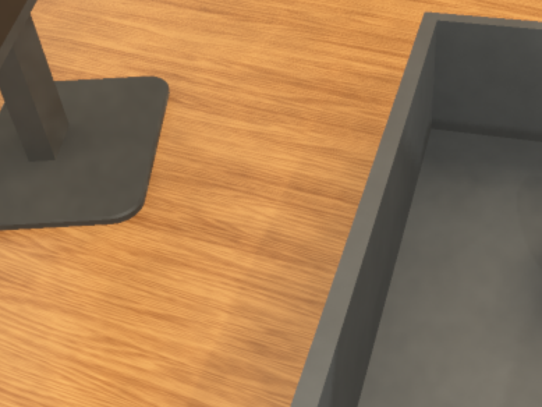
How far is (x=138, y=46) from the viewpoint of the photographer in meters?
0.881

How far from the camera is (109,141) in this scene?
734 mm

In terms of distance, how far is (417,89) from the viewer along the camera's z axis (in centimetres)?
57.1

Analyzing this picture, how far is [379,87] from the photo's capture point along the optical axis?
0.776 metres

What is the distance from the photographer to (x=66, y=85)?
81.4 cm

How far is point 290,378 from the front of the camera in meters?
0.528
